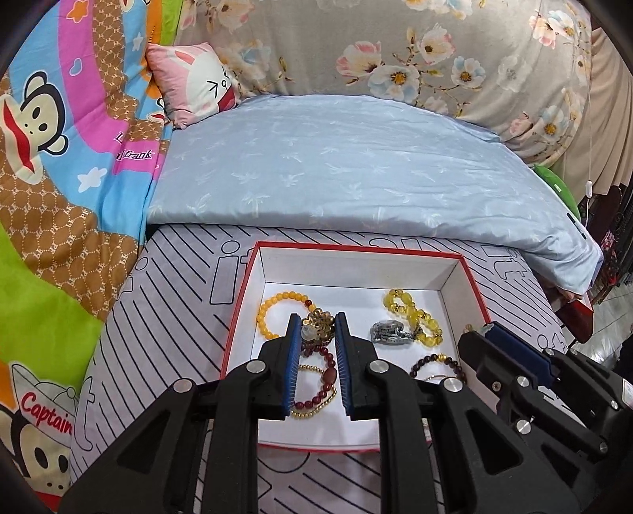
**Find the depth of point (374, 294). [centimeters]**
27.9 cm.

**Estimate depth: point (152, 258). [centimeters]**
30.0 cm.

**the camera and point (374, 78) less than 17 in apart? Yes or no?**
No.

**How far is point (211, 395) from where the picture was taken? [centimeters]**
7.0 cm.

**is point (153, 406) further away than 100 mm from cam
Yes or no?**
No.

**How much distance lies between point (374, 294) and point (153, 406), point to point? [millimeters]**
256 mm.

